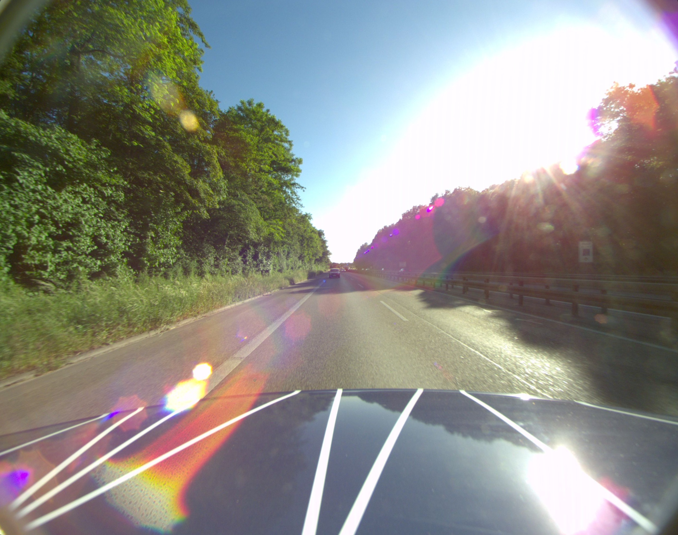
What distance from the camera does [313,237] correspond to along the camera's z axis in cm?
5798

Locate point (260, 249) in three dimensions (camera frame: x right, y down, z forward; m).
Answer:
(-8.25, -2.16, 24.66)

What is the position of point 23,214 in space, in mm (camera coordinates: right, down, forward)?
(-8478, -1505, 6378)

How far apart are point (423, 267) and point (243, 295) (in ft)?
203

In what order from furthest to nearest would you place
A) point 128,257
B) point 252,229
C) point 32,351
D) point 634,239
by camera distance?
point 634,239, point 252,229, point 128,257, point 32,351

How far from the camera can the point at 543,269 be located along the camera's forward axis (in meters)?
27.0

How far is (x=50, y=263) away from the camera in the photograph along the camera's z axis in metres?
7.15

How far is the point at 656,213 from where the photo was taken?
55.8ft

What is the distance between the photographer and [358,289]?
17.9 m

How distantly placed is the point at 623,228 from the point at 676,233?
409cm

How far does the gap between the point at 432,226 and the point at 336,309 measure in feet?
139

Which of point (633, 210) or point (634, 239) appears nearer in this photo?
point (633, 210)

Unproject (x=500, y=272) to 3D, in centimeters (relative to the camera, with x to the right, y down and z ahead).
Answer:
(2025, 32, 3010)

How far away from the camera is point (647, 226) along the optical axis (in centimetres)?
1751

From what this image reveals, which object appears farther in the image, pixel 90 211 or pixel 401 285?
pixel 401 285

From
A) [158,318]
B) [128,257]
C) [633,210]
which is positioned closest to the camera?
[158,318]

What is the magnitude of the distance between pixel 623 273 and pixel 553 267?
5.82 meters

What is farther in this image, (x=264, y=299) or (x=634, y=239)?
(x=634, y=239)

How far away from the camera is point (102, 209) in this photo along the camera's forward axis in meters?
8.62

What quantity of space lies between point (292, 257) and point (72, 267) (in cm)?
3262

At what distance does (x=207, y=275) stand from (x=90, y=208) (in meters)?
7.23

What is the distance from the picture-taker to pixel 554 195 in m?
24.0

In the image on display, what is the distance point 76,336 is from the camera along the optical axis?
4815 mm
